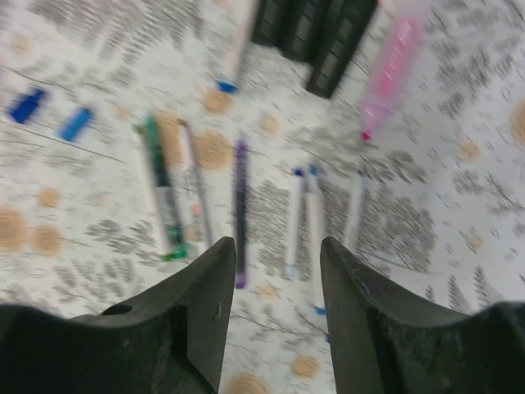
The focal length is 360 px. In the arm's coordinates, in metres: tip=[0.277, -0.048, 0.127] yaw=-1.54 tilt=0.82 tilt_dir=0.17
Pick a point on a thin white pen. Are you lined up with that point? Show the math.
Thin white pen: at (298, 176)
Going straight down, the gripper lands at: (304, 215)
Gap right in the picture ≈ -0.004 m
Gap up in the picture ≈ 0.029 m
Picture right, in the arm's axes = (cos(yaw), sin(yaw)) = (cos(-1.54), sin(-1.54)) = (0.031, -1.000)
Picture up, in the arm's axes = (-sin(yaw), cos(yaw)) = (1.000, 0.031)
Move = gap right × picture right + gap up × picture up = -0.004 × (0.031, -1.000) + 0.029 × (1.000, 0.031) = (0.029, 0.005) m
Target = tip + move = (0.277, -0.048) + (0.029, 0.005) = (0.306, -0.043) m
Distance to move = √(0.029² + 0.005²) = 0.029 m
Lined up (within 0.02 m)? 0.029 ≥ 0.02, so no
